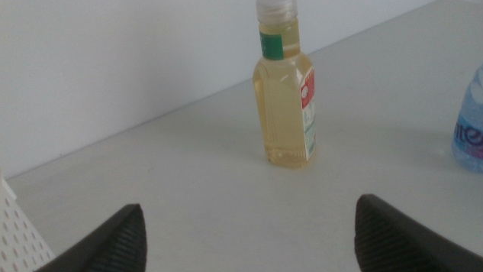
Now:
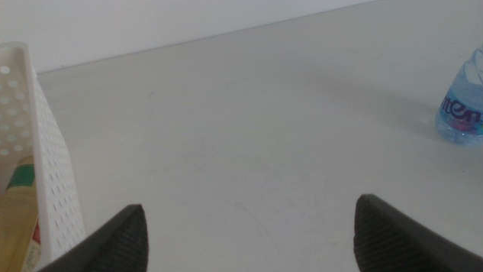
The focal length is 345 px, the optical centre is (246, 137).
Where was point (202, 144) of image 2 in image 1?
[204, 218]
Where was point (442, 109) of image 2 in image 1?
[457, 137]
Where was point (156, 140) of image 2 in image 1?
[155, 221]
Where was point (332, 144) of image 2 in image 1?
[344, 195]
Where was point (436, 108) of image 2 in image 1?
[450, 136]
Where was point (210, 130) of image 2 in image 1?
[211, 200]
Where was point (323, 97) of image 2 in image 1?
[325, 144]
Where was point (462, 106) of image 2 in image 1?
[477, 132]
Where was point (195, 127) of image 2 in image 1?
[195, 200]
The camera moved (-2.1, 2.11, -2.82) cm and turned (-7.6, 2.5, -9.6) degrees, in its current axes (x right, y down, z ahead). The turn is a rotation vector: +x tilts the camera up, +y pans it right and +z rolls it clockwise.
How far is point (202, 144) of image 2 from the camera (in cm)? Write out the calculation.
Same point in image 1: (204, 218)
Lens distortion: small
With the camera's turn undone = (204, 218) rotated by (7.6, -2.5, 9.6) degrees = (181, 162)
Parallax in x = 181 - 202 = -21 px
Pixels from centre = 181 - 246 = -65 px
Depth = (focal length × move right - pixels from centre × move ahead) / parallax = (345 × (-2.1) - (-65) × (-2.82)) / (-21) = (-724.5 - 183.3) / (-21) = -907.8 / (-21) = 43.2 cm
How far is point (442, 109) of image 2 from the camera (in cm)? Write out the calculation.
Same point in image 1: (457, 137)
Lens distortion: small
With the camera's turn undone = (457, 137) rotated by (7.6, -2.5, 9.6) degrees = (438, 125)
Parallax in y = 125 - 109 = 16 px
Pixels from centre = 125 - 137 = -12 px
Depth = (focal length × move down - pixels from centre × move ahead) / parallax = (345 × 2.11 - (-12) × (-2.82)) / 16 = (727.95 - 33.84) / 16 = 694.11 / 16 = 43.4 cm
